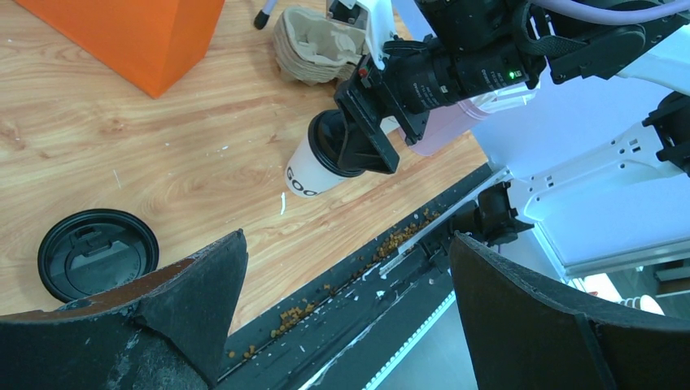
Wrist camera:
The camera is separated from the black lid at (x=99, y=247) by 33.0 centimeters.
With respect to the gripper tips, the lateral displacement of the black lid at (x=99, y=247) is 23.8 centimeters left.
